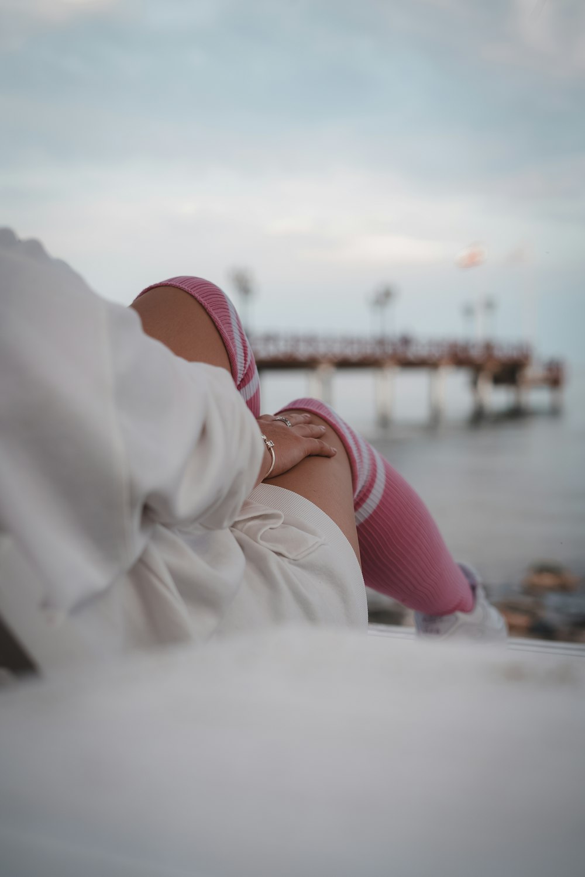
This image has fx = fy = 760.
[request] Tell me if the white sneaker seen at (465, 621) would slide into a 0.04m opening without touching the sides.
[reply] no
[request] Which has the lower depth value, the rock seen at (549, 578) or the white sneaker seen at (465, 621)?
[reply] white sneaker
